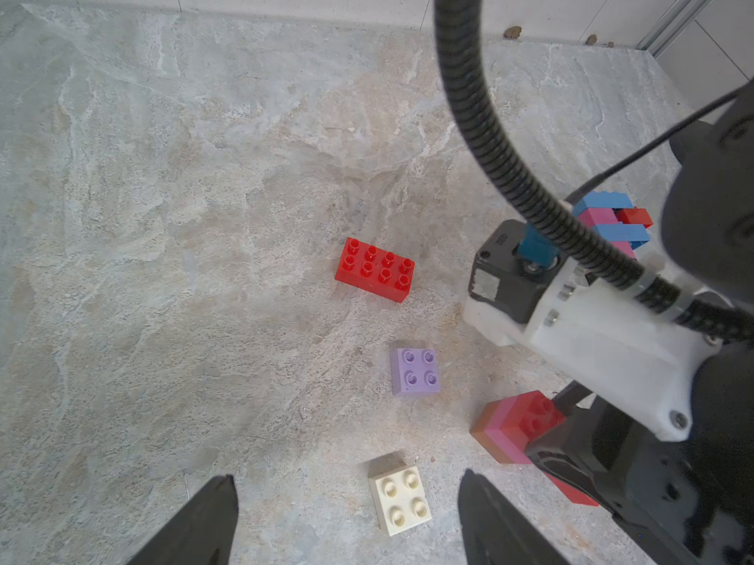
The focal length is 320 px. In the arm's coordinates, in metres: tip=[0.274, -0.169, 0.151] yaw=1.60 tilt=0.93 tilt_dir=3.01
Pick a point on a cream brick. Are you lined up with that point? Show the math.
Cream brick: at (400, 500)
Going straight down, the gripper lands at: (307, 474)
Offset right in the image ≈ 0.059 m
Offset up in the image ≈ -0.014 m
Image right, in the arm's axes = (cos(yaw), sin(yaw)) = (cos(1.60), sin(1.60)) = (-0.029, 1.000)
Image up, in the arm's axes = (-sin(yaw), cos(yaw)) = (-1.000, -0.029)
Move = offset right · image right + offset up · image up = 0.059 · (-0.029, 1.000) + (-0.014) · (-1.000, -0.029) = (0.012, 0.059) m
Target = tip + move = (0.274, -0.169) + (0.012, 0.059) = (0.286, -0.110) m
Length of the move = √(0.012² + 0.059²) = 0.060 m
Lined up (within 0.02 m)? 0.060 ≥ 0.02, so no
